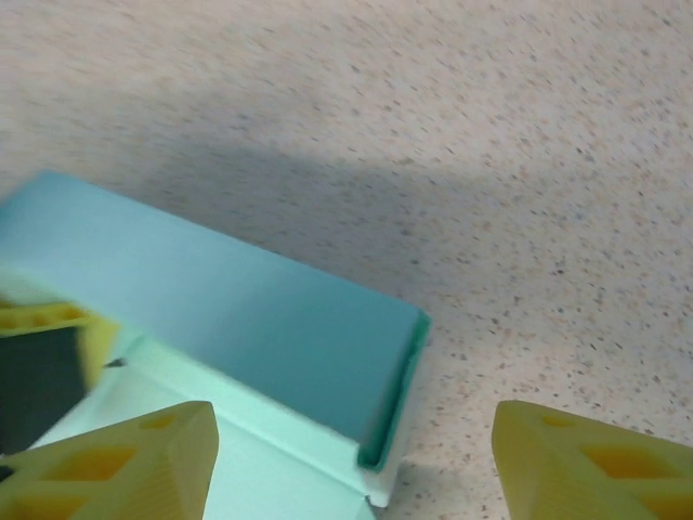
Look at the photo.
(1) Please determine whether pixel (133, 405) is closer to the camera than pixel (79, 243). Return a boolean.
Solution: False
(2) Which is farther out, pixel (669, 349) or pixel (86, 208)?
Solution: Pixel (669, 349)
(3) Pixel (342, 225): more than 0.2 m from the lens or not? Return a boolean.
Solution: True
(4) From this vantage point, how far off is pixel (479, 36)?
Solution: 0.267 m
